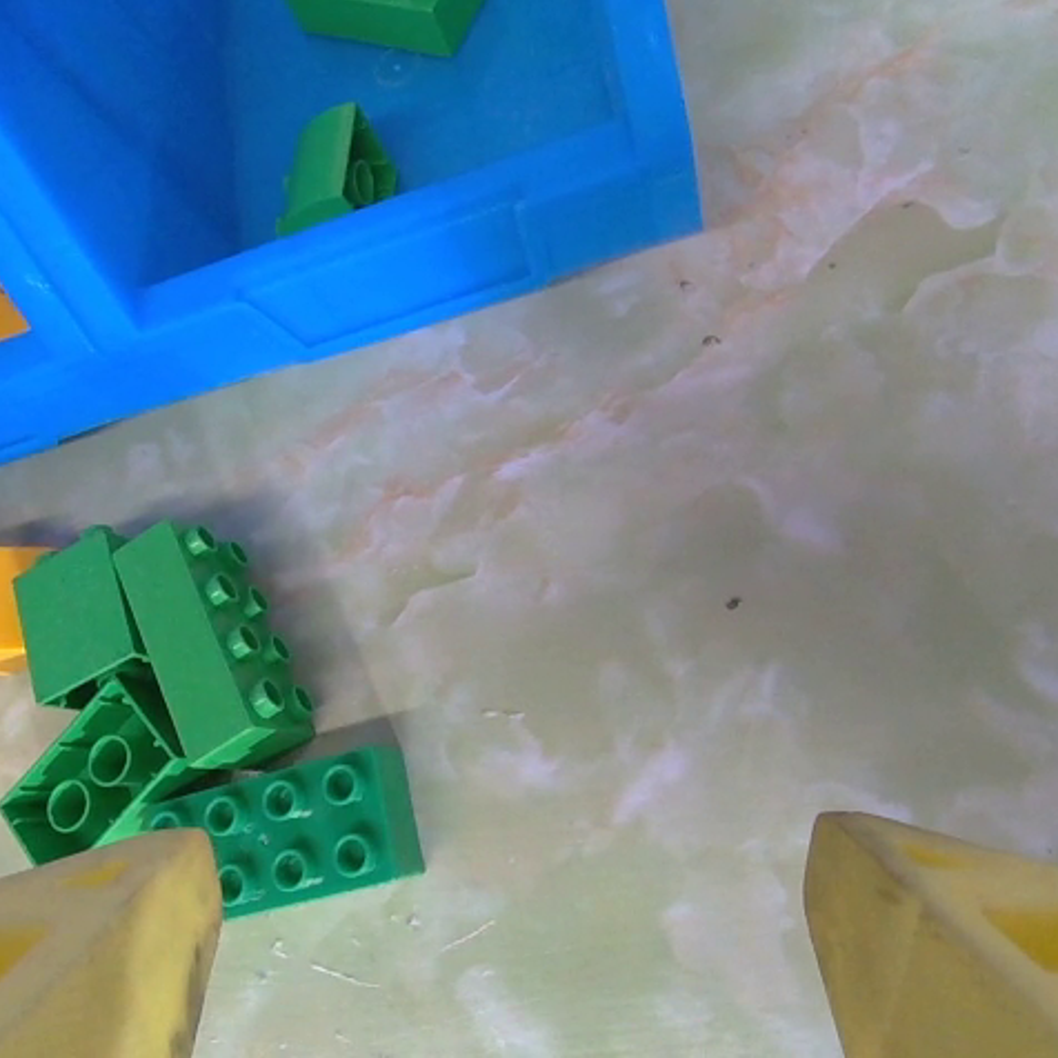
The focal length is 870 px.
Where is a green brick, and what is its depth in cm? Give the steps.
Location: (314, 830)
Edge pixels: (267, 774), (298, 901)
Apparent span = sqrt((298 - 267)^2 + (901 - 774)^2) = 131 px
Actual span ≈ 3.0 cm
Depth = focal length * actual span / apparent span = 870 * 3.0 / 131 = 19.9 cm
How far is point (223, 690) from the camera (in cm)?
21.0
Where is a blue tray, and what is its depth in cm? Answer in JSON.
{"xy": [101, 136], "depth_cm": 22.2}
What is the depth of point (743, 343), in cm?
23.0
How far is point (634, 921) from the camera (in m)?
0.198
